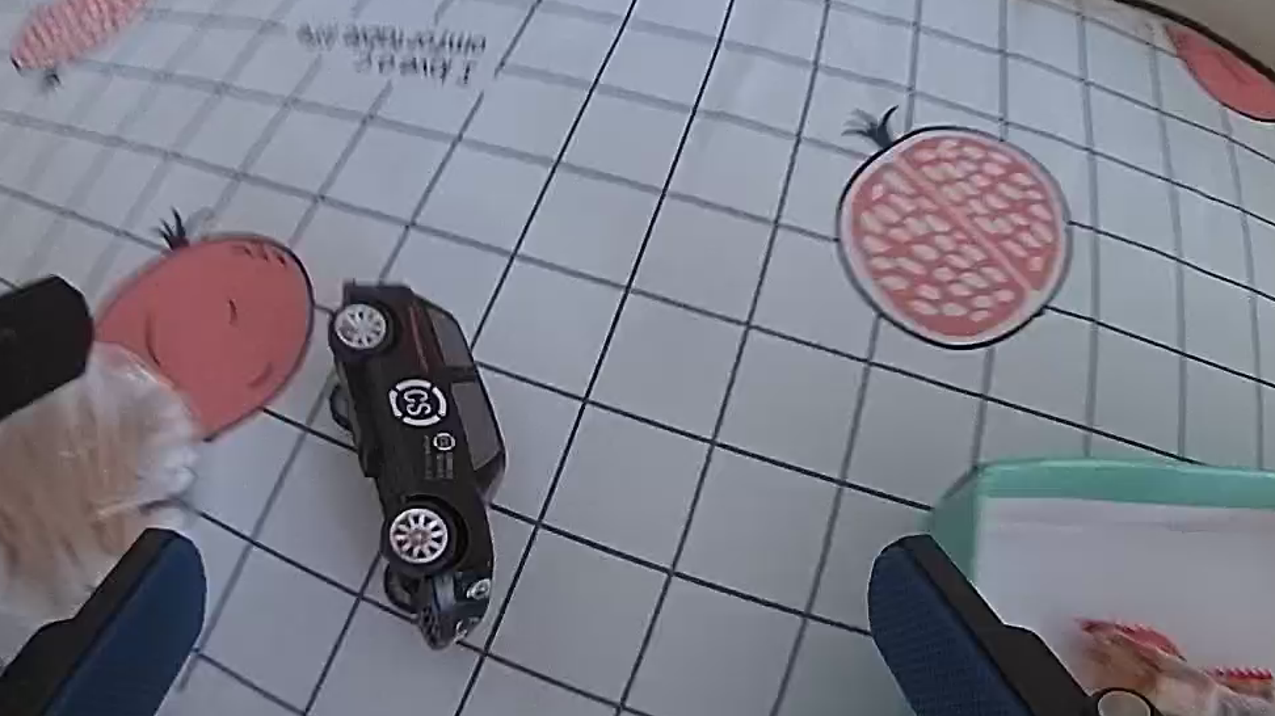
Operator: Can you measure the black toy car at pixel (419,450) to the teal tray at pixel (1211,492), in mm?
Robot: Approx. 164 mm
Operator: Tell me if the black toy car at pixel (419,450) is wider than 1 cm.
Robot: Yes
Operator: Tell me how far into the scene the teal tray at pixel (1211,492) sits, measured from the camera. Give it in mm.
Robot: Approx. 120 mm
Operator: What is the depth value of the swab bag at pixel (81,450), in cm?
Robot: Approx. 15.3 cm
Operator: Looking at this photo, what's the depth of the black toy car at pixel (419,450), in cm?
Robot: Approx. 14.3 cm
